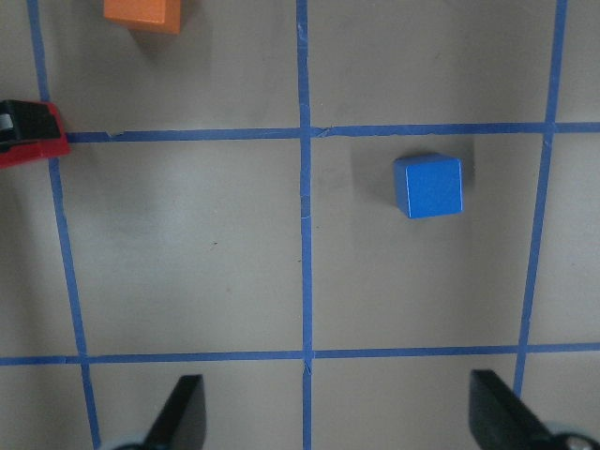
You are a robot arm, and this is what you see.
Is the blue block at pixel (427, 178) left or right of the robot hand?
I'm going with right.

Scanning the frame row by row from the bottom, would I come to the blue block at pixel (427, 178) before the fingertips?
No.

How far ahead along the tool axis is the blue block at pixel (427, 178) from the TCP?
About 23.2 centimetres along the axis.

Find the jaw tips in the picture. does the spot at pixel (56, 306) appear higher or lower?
The spot at pixel (56, 306) is higher in the picture.

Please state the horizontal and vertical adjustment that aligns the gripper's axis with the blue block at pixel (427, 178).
Move 9.7 centimetres to the right and 7.6 centimetres up.

